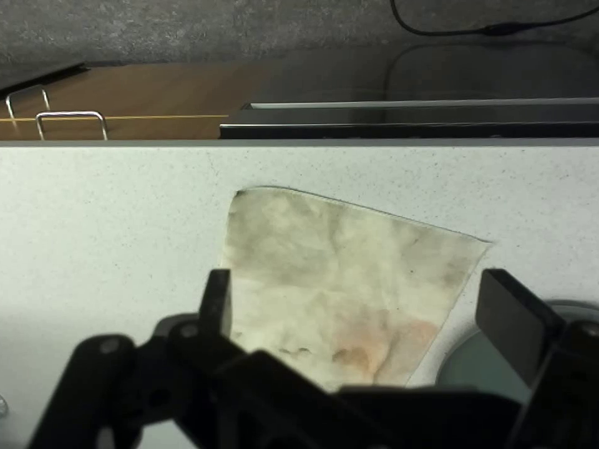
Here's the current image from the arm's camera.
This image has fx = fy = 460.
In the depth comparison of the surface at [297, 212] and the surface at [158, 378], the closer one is the surface at [158, 378].
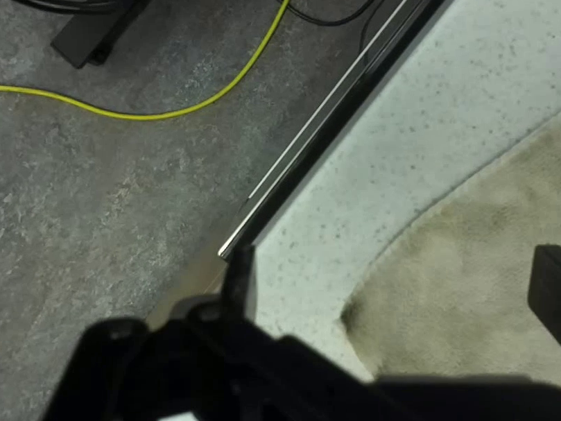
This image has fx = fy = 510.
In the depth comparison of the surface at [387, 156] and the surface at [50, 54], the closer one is the surface at [387, 156].
